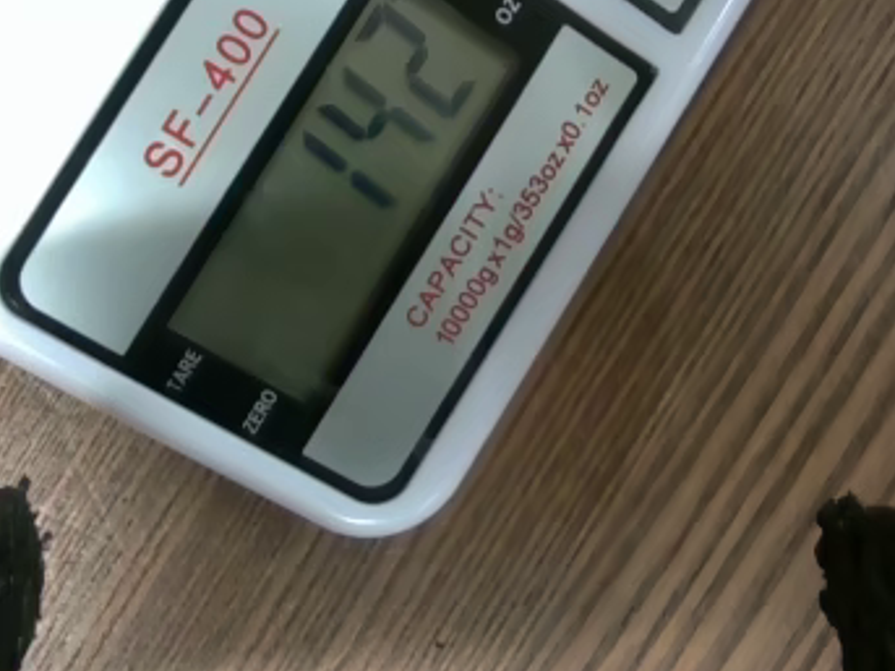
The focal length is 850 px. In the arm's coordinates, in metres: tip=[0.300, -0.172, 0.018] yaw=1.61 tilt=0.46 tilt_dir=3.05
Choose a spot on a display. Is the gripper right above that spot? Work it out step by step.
Display: pixel (374, 124)
Spot straight below the gripper: (440, 504)
Gap right in the image: about -0.009 m
Gap up in the image: about 0.048 m
Image right, in the arm's axes = (cos(yaw), sin(yaw)) = (cos(1.61), sin(1.61)) = (-0.039, 0.999)
Image up, in the arm's axes = (-sin(yaw), cos(yaw)) = (-0.999, -0.039)
Move = gap right * image right + gap up * image up = -0.009 * (-0.039, 0.999) + 0.048 * (-0.999, -0.039) = (-0.048, -0.011) m
Target = tip + move = (0.300, -0.172) + (-0.048, -0.011) = (0.252, -0.183) m
Length of the move = sqrt((-0.048)^2 + (-0.011)^2) = 0.049 m
Lined up (within 0.02 m)? 0.049 >= 0.02, so no
